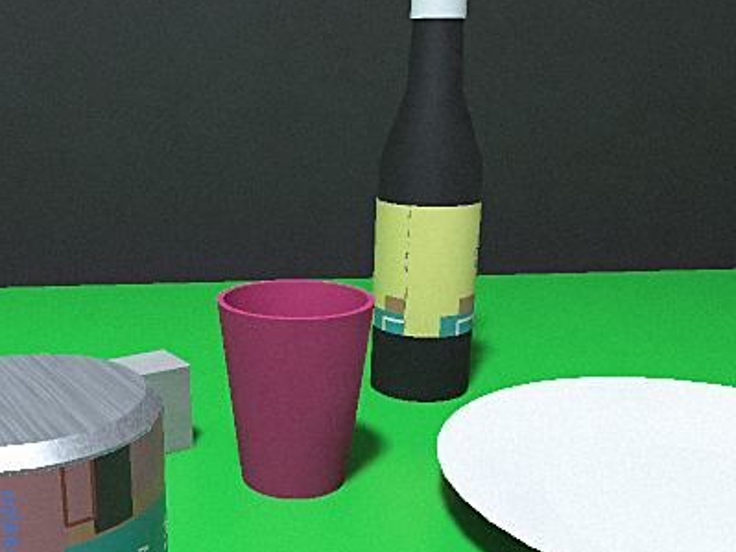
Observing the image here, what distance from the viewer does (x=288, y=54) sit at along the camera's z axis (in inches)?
33.45

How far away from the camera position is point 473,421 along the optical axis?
44.8 centimetres

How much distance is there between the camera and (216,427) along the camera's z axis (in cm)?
47.7

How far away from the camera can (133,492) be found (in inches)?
8.06

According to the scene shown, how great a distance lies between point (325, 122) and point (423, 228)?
394mm

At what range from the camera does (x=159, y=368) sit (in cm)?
43.0

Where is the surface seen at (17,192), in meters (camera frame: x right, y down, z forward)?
(-0.333, -0.080, 0.821)

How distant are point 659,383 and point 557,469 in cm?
10.7

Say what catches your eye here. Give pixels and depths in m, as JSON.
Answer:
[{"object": "cup", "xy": [294, 381], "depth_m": 0.379}, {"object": "bottle", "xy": [428, 215], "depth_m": 0.502}]

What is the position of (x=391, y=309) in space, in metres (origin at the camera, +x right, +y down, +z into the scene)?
(0.013, 0.019, 0.522)

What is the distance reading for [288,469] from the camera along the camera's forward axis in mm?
394

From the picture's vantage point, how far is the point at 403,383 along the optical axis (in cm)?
52.7

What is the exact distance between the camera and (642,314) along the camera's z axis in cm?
73.6
